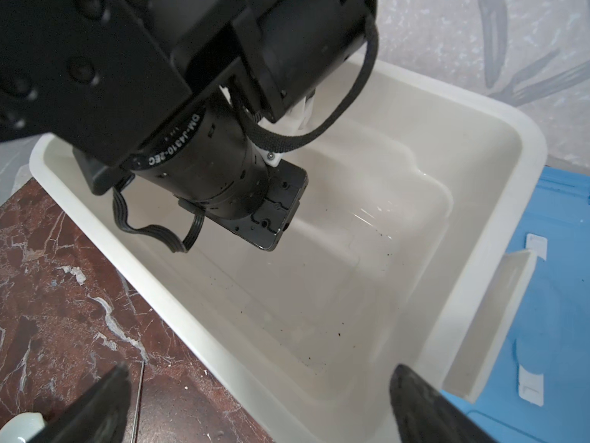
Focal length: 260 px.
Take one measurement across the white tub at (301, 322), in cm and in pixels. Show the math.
Real size ≈ 24.0 cm
Edges: (181, 338), (455, 87)
Apparent size = √((455 − 181)² + (338 − 87)²) = 372 px
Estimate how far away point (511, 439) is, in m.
0.230
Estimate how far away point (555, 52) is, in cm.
28.9
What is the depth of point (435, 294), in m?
0.151
